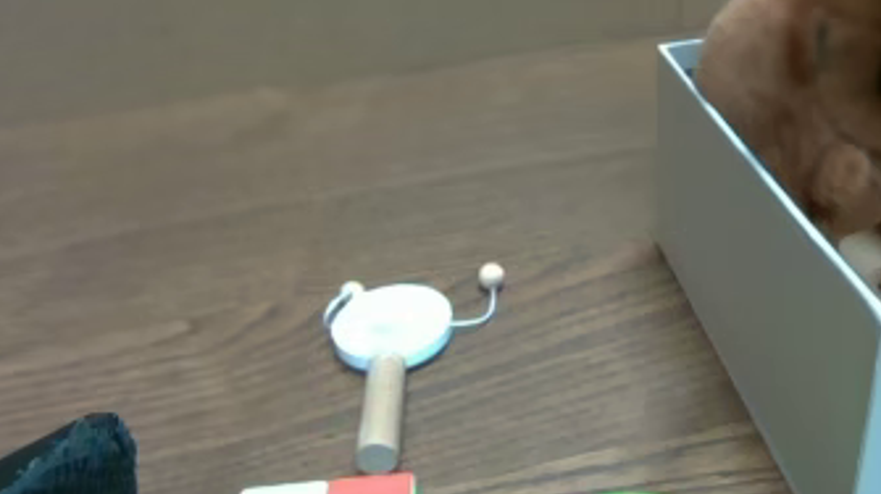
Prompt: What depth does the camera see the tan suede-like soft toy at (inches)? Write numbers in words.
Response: Twelve inches

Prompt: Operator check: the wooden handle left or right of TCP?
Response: Left

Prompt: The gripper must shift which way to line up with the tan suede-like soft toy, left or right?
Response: Right

